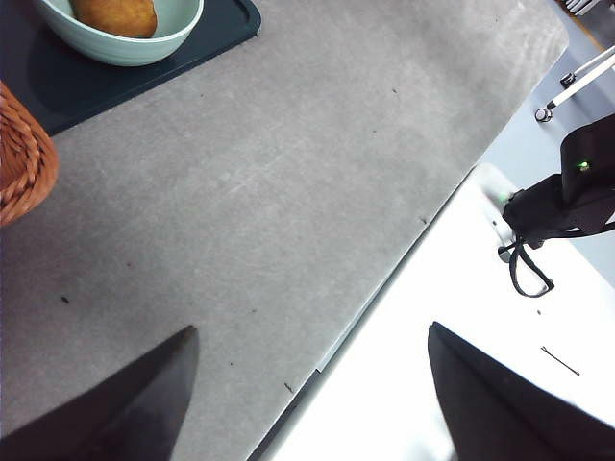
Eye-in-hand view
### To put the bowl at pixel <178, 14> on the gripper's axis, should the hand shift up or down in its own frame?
To aim directly at the bowl at pixel <178, 14>, the end effector must shift, in its own frame, up.

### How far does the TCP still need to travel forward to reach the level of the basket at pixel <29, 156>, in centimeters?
The basket at pixel <29, 156> is 12.8 centimeters ahead.

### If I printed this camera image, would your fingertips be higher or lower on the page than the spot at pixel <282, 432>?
The fingertips are higher in the camera image.

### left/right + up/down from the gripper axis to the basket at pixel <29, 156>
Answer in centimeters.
Go 15.3 centimeters to the left and 2.7 centimeters up.

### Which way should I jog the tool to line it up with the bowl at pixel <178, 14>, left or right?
Left, I think.

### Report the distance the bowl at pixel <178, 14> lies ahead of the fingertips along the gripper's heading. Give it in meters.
Approximately 0.292 meters.

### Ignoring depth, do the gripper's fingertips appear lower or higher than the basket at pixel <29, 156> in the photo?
In the photo, the gripper's fingertips appear lower than the basket at pixel <29, 156>.

